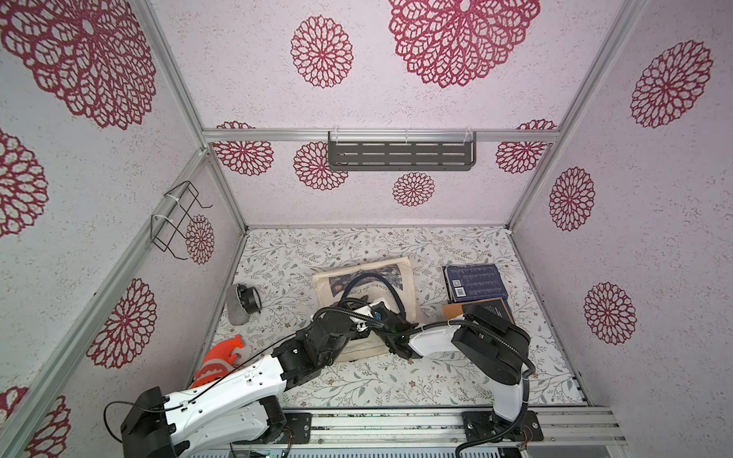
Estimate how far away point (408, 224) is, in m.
1.276
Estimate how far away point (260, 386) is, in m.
0.489
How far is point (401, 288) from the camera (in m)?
0.844
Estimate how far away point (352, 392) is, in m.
0.814
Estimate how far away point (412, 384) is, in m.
0.829
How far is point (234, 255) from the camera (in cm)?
120.2
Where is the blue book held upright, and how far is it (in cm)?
(462, 281), 99.6 cm
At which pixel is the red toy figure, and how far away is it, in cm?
(220, 360), 79.9 cm
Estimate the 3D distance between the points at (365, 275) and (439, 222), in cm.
61.0
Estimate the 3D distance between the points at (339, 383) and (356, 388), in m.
0.054
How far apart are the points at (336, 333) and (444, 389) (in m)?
0.480
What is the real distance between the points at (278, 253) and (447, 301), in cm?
67.7
